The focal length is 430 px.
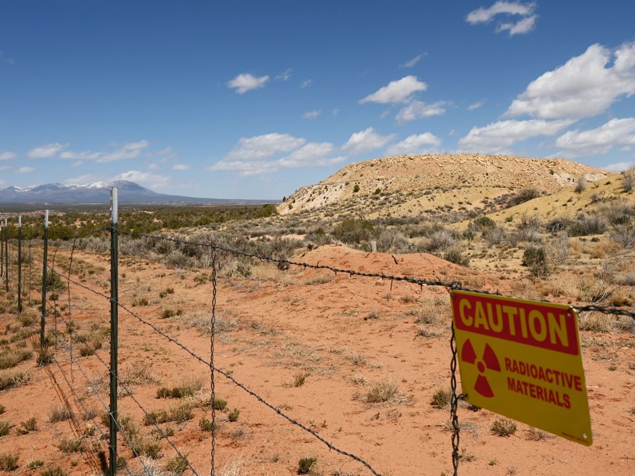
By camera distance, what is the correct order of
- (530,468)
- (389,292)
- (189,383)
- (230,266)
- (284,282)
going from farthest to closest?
(230,266) → (284,282) → (389,292) → (189,383) → (530,468)

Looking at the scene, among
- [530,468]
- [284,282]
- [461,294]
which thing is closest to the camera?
[461,294]

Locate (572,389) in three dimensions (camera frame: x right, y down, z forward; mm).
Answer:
(1081, 644, 1801)

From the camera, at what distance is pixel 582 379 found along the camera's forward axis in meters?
1.73

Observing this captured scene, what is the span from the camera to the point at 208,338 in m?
11.2

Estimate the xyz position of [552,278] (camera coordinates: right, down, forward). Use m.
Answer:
(8.39, 1.44, 15.18)

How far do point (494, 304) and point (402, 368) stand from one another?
22.7 feet

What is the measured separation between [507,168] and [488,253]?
5955 centimetres

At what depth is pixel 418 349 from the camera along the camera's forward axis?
31.3ft

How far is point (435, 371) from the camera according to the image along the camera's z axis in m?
8.20

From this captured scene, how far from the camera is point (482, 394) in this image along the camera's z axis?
217 cm

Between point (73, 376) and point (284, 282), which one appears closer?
point (73, 376)

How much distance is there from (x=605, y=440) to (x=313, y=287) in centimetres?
1119

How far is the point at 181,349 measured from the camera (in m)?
10.1

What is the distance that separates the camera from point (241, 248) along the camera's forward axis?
24342 mm

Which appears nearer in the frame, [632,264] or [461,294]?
[461,294]

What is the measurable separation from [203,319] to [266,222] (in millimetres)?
38708

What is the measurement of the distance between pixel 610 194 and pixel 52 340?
1480 inches

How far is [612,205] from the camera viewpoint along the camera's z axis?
98.2 ft

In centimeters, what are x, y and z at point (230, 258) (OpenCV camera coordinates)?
(-441, 106, 2191)

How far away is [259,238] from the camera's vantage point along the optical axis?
31499 millimetres

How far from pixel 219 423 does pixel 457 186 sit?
205 ft

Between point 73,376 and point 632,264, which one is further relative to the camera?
point 632,264
